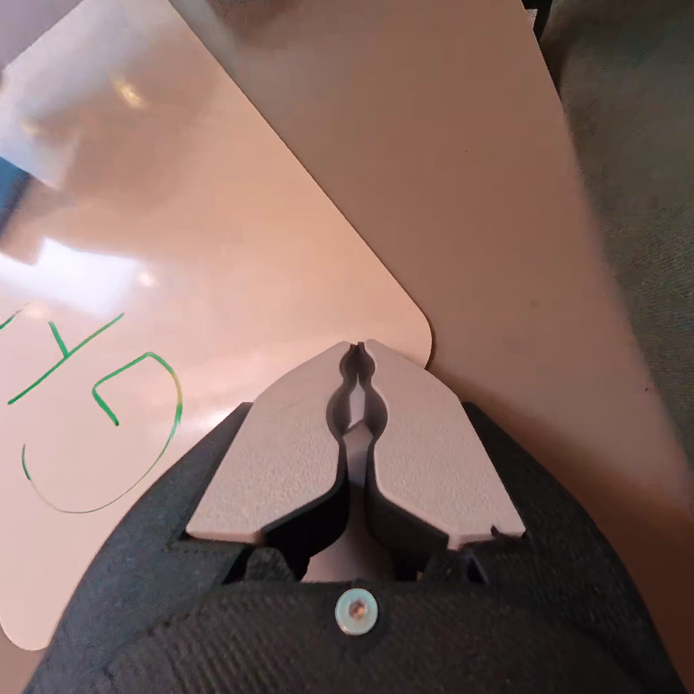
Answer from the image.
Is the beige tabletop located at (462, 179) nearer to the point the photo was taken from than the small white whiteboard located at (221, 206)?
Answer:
Yes.
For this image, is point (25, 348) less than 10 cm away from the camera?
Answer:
No.
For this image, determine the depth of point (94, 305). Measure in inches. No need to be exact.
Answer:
Around 7 in.
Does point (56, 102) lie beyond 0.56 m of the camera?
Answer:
No.
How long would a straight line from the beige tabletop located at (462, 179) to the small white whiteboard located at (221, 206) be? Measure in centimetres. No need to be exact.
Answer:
Around 12 cm.
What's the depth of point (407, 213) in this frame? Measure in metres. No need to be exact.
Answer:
Around 0.16 m.
